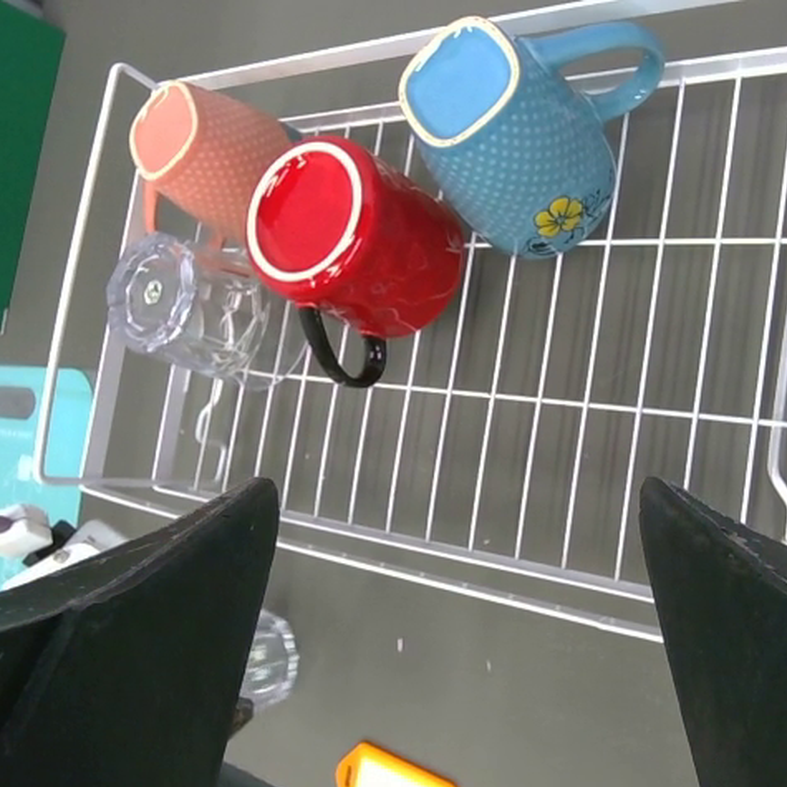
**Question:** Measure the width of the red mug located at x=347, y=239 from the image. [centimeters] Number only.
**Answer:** 11.3

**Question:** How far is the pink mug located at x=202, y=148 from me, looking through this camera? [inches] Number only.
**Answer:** 13.0

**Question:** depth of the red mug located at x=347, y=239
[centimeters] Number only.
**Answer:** 29.8

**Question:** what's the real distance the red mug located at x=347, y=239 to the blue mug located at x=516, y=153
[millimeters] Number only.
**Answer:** 87

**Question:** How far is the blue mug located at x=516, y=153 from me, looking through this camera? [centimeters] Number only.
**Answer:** 26.6

